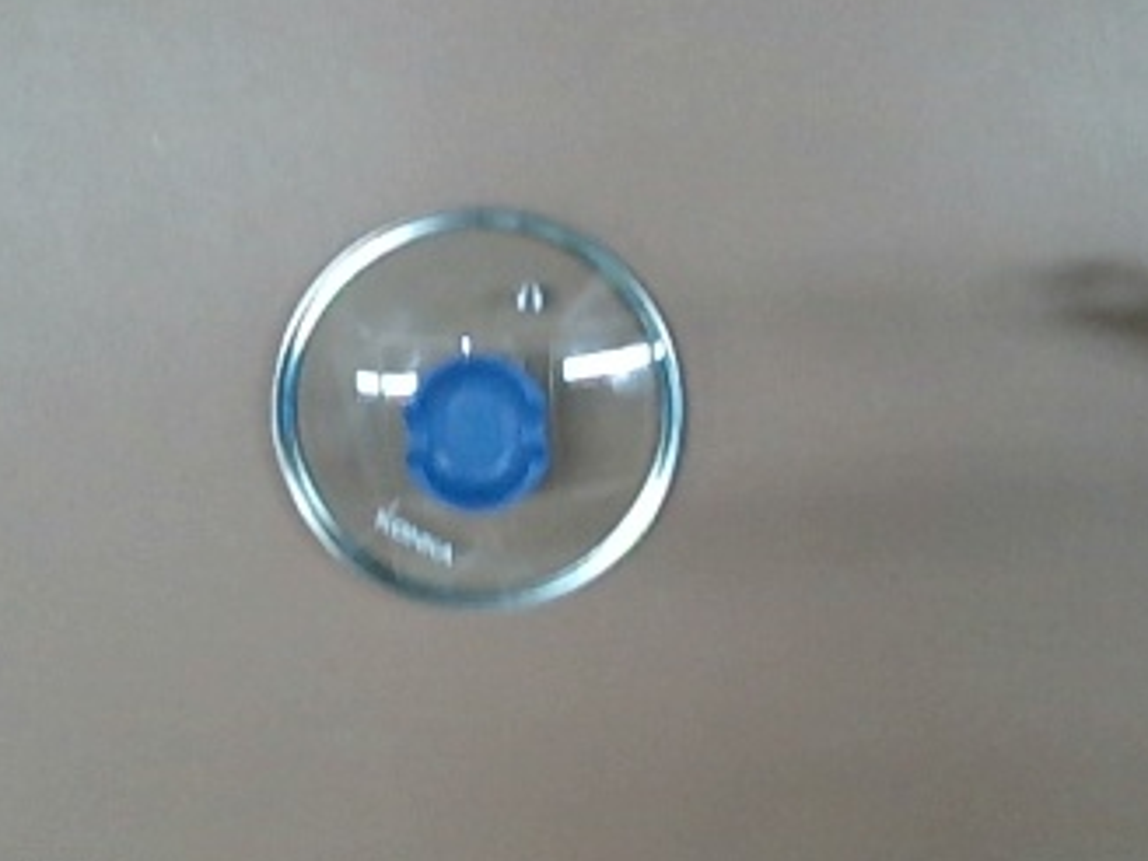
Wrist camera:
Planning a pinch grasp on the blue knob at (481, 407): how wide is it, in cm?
Best guess: 5.4 cm.
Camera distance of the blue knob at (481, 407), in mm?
Depth: 523 mm.
